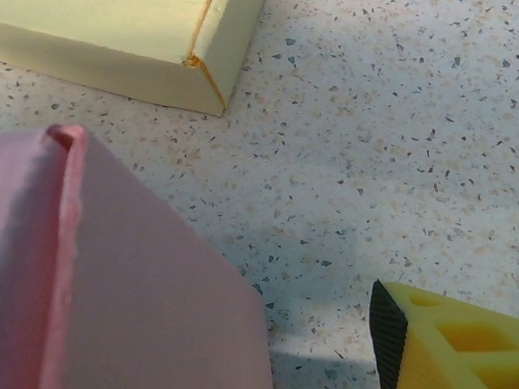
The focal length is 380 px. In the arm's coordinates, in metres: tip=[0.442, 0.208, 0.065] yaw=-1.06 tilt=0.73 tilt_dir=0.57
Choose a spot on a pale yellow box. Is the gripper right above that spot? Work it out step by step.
Pale yellow box: pixel (135, 12)
Going straight down, the gripper lands at: (301, 288)
Gap right in the image ≈ -0.053 m
Gap up in the image ≈ 0.093 m
Image right, in the arm's axes = (cos(yaw), sin(yaw)) = (cos(-1.06), sin(-1.06)) = (0.489, -0.872)
Image up, in the arm's axes = (-sin(yaw), cos(yaw)) = (0.872, 0.489)
Move = gap right × image right + gap up × image up = -0.053 × (0.489, -0.872) + 0.093 × (0.872, 0.489) = (0.055, 0.092) m
Goal = tip + move = (0.442, 0.208) + (0.055, 0.092) = (0.497, 0.300) m
Length of the move = √(0.055² + 0.092²) = 0.107 m
Lined up (within 0.02 m)? 0.107 ≥ 0.02, so no
